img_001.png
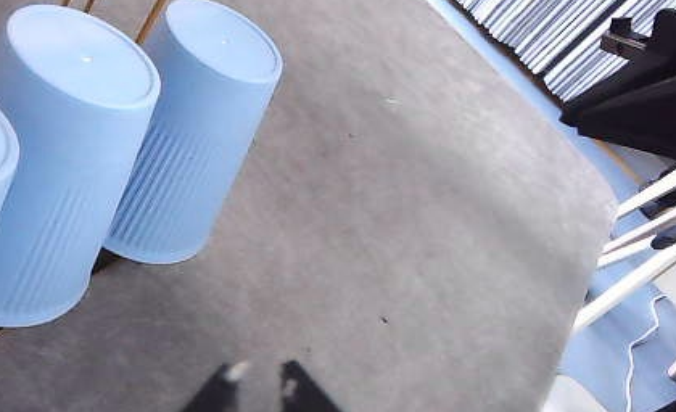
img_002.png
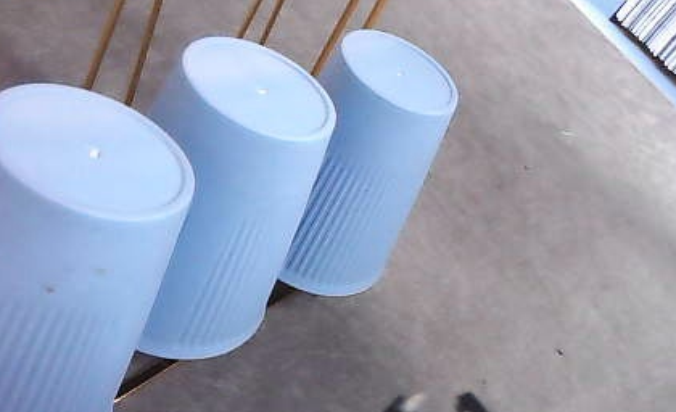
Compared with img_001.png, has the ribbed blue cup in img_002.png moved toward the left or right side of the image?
right
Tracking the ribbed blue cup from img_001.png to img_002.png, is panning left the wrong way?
yes
